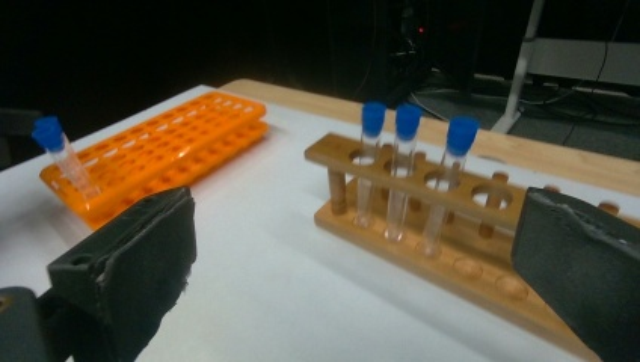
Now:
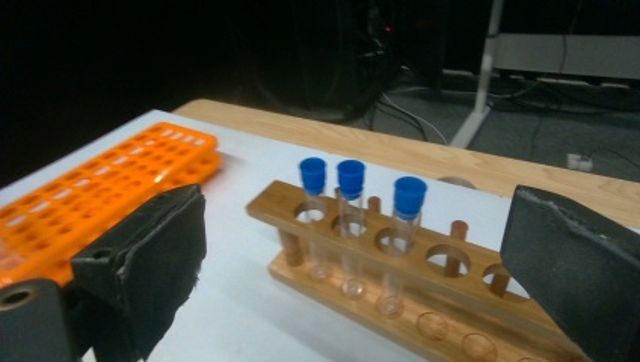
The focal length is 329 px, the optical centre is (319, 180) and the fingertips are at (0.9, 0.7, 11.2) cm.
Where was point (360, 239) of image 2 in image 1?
[409, 178]
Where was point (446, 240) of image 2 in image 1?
[488, 181]
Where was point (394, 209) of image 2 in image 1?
[446, 147]
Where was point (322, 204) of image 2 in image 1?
[376, 148]
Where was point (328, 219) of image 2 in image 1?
[380, 162]
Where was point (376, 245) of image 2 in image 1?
[425, 183]
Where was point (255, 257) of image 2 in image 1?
[300, 210]
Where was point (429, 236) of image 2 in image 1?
[473, 178]
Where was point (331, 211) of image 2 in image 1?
[383, 157]
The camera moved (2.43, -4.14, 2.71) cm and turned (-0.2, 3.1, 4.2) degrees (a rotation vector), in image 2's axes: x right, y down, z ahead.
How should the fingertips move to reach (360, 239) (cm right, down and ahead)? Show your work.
In image 1: (409, 178)
Lens distortion: small
Without the rotation = (409, 178) rotated by (0.2, -3.1, -4.2) degrees = (390, 171)
Parallax in y = 171 - 239 = -68 px
Pixels from centre = 171 - 180 = -9 px
Depth = (focal length × move down - pixels from centre × move ahead) / parallax = (329 × (-4.14) - (-9) × 2.71) / (-68) = (-1362.06 - (-24.39)) / (-68) = -1337.67 / (-68) = 19.7 cm
Right of the camera = (x - centre x) × depth / focal length = (360 - 319) × 19.7 / 329 = 2.5 cm
Down from the camera = (y - centre y) × depth / focal length = (239 - 180) × 19.7 / 329 = 3.5 cm
Offset = (right, down, depth) - fingertips = (2.5, 3.5, 19.7) - (0.9, 0.7, 11.2) = (1.6, 2.8, 8.5) cm
Would the fingertips close on that exact spot? no
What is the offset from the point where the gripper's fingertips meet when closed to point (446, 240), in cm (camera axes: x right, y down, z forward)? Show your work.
In image 1: (488, 181)
Lens distortion: small
Without the rotation = (488, 181) rotated by (0.2, -3.1, -4.2) degrees = (466, 168)
Parallax in y = 168 - 240 = -72 px
Pixels from centre = 168 - 180 = -12 px
Depth = (focal length × move down - pixels from centre × move ahead) / parallax = (329 × (-4.14) - (-12) × 2.71) / (-72) = (-1362.06 - (-32.52)) / (-72) = -1329.54 / (-72) = 18.5 cm
Right of the camera = (x - centre x) × depth / focal length = (446 - 319) × 18.5 / 329 = 7.1 cm
Down from the camera = (y - centre y) × depth / focal length = (240 - 180) × 18.5 / 329 = 3.4 cm
Offset = (right, down, depth) - fingertips = (7.1, 3.4, 18.5) - (0.9, 0.7, 11.2) = (6.2, 2.7, 7.3) cm
Would the fingertips close on that exact spot? no
